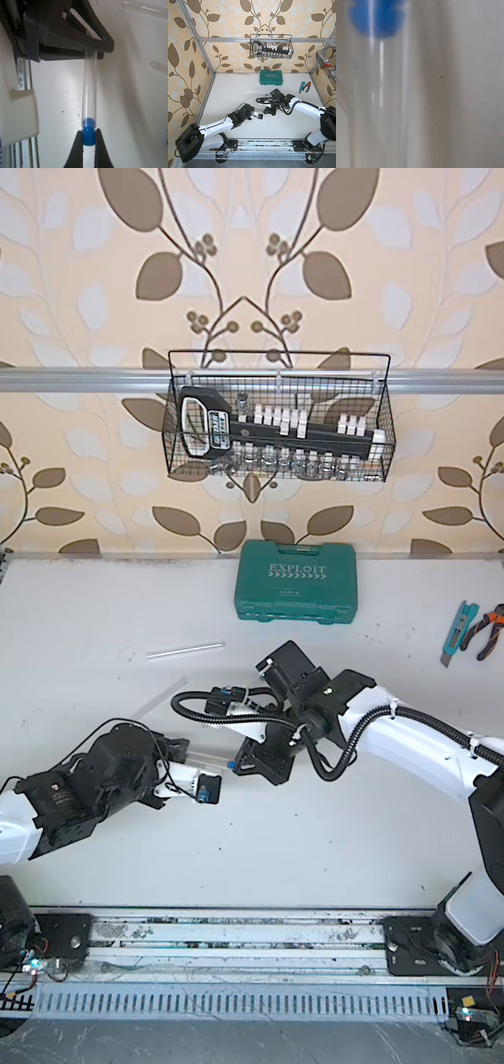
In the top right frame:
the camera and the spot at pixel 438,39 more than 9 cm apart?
Yes
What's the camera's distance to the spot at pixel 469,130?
15.2 cm
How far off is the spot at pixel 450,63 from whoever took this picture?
16.2 cm
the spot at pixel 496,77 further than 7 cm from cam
Yes
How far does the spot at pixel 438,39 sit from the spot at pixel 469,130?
6.3 cm
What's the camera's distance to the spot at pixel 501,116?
14.0 cm
